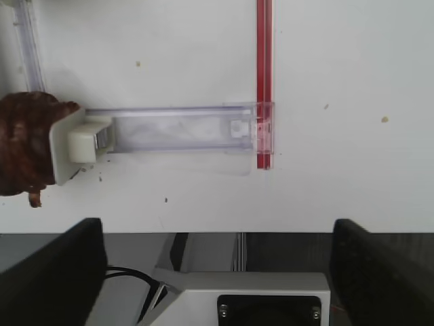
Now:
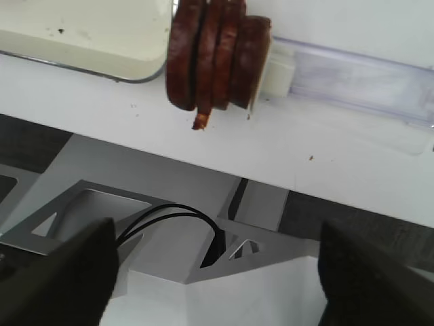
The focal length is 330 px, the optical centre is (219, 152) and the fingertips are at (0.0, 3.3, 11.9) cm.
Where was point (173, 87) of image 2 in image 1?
out of view
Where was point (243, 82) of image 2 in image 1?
[40, 161]
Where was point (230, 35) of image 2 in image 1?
[20, 127]
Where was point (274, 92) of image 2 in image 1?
[83, 160]
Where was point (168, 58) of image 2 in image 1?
out of view
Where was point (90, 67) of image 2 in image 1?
out of view
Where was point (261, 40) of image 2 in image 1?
[44, 124]
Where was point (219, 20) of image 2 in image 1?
[7, 119]
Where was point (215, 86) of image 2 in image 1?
[23, 170]
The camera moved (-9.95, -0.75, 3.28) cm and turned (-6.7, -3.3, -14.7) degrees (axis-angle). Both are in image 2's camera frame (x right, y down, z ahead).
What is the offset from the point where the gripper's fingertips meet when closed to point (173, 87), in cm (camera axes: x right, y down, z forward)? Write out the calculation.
Same point in image 1: out of view, so can't triangulate
Depth by eye ≈ 16.3 cm
Right of the camera = (x - centre x) · depth / focal length = (173 - 219) · 16.3 / 330 = -2.3 cm
Down from the camera = (y - centre y) · depth / focal length = (87 - 152) · 16.3 / 330 = -3.2 cm
From the fingertips = (right, down, depth) - fingertips = (-2.3, -3.2, 16.3) - (0.0, 3.3, 11.9) = (-2.3, -6.5, 4.4) cm
Would closing now pinch that exact spot? no
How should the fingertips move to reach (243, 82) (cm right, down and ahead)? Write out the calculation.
Same point in image 1: (40, 161)
Lens distortion: small
Without the rotation = (40, 161) rotated by (6.7, 3.3, 14.7) degrees = (70, 80)
Shift in x = 70 - 243 = -173 px
Pixels from centre = 70 - 219 = -149 px
Depth = (focal length · move right - pixels from centre · move ahead) / shift = (330 · (-9.95) - (-149) · 3.28) / (-173) = (-3283.5 - (-488.72)) / (-173) = -2794.78 / (-173) = 16.2 cm
Right of the camera = (x - centre x) · depth / focal length = (243 - 219) · 16.2 / 330 = 1.2 cm
Down from the camera = (y - centre y) · depth / focal length = (82 - 152) · 16.2 / 330 = -3.4 cm
From the fingertips = (right, down, depth) - fingertips = (1.2, -3.4, 16.2) - (0.0, 3.3, 11.9) = (1.2, -6.7, 4.3) cm
Would closing now pinch that exact spot? no
